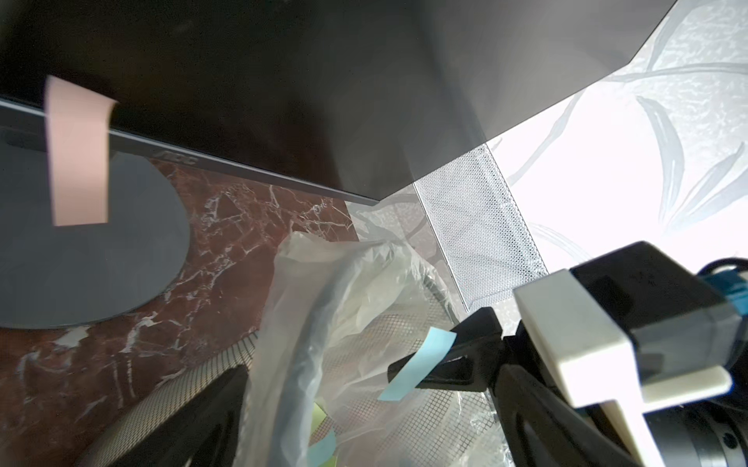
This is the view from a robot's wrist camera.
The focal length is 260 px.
How much do the fingers need to go left or right to get in line with the pink sticky note @ (76,109)?
Should be 135mm left.
With a tolerance of 30mm, is the gripper pointed at the light blue sticky note @ (440,339)?
No.
How far must the end effector move forward until its tips are level with the pink sticky note @ (76,109)?
68mm ahead.
Along the gripper's forward direction, how far do the fingertips have left to the light blue sticky note @ (440,339)?
Around 53mm forward.
